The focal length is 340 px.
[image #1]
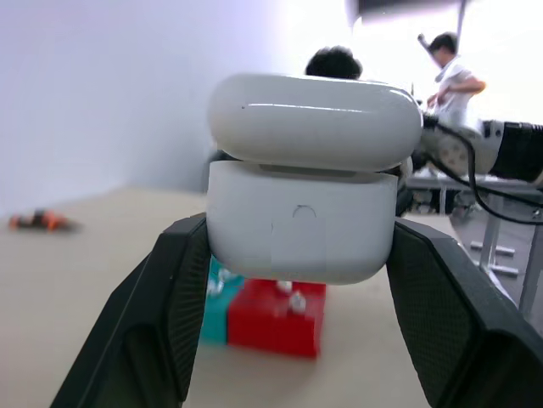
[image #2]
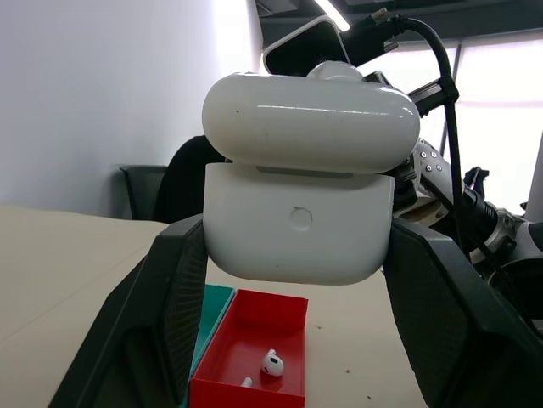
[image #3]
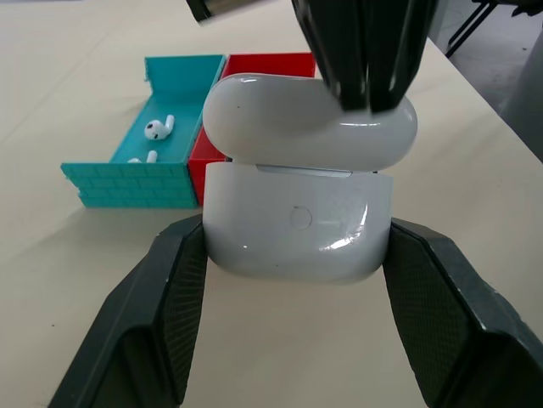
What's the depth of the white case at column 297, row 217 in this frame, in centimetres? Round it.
about 8 centimeters
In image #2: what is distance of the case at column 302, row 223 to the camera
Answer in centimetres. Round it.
about 9 centimeters
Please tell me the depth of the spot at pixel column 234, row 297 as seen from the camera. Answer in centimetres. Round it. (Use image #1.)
about 30 centimeters
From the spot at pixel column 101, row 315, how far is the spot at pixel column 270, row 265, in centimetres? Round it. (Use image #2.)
about 4 centimeters
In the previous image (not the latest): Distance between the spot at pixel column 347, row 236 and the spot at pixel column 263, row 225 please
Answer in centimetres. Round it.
about 2 centimeters
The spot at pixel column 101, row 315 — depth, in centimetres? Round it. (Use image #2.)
about 6 centimeters
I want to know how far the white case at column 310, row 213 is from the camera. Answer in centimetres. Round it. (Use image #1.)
about 9 centimeters
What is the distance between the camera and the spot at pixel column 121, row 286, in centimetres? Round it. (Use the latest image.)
about 6 centimeters
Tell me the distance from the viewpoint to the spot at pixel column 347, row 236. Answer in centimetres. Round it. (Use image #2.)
about 9 centimeters
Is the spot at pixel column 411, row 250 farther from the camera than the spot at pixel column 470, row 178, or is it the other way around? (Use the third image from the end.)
the spot at pixel column 470, row 178
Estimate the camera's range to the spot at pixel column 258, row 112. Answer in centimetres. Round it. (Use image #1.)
about 8 centimeters
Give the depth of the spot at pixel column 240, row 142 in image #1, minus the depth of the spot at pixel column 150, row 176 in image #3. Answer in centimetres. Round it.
-15 centimeters
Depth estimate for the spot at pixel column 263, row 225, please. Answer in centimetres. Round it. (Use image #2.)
about 9 centimeters
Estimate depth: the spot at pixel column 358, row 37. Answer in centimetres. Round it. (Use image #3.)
about 6 centimeters
